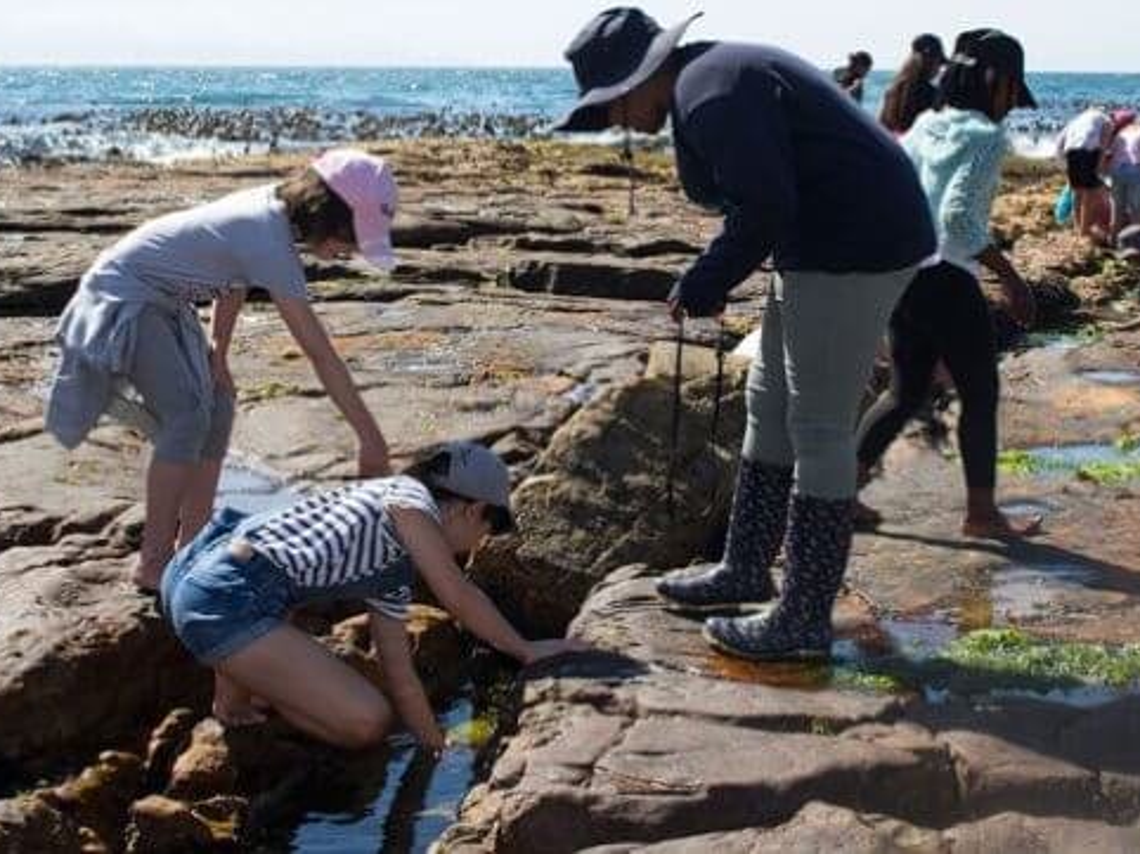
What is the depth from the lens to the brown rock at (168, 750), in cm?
485.9
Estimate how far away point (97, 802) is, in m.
4.594
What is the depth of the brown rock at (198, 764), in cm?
464.5
